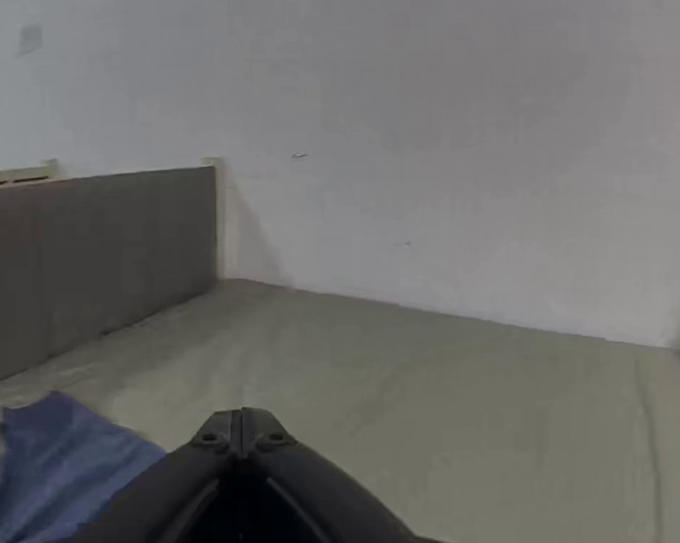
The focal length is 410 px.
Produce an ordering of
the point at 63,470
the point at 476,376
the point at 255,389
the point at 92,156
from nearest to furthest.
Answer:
the point at 63,470 < the point at 255,389 < the point at 476,376 < the point at 92,156

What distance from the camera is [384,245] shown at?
3.664ft

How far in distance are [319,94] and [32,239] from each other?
81.2 cm

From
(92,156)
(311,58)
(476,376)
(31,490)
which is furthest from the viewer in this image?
(92,156)

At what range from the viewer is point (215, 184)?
1.14m

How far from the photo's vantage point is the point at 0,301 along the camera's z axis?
20.89 inches

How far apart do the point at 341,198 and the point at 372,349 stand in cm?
45.1

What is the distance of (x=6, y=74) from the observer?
1.41 meters

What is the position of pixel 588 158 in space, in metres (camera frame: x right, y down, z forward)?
(0.634, -0.260, 0.896)

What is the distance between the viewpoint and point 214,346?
80.2 cm

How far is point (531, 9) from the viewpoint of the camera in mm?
828

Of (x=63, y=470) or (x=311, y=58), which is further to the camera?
(x=311, y=58)

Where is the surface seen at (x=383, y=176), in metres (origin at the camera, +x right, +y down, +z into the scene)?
(0.121, -0.249, 1.067)

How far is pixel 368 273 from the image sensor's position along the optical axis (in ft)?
3.78

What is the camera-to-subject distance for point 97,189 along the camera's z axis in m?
0.72

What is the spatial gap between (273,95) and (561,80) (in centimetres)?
78.4

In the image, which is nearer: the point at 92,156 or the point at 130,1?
the point at 130,1

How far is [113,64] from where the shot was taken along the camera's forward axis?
1210 millimetres

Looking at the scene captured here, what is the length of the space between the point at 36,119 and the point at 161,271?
123.6cm

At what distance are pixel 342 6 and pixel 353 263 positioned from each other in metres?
0.72

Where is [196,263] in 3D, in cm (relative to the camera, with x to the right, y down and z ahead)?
(-40.4, -2.1, 110.3)

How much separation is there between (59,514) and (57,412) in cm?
21.4
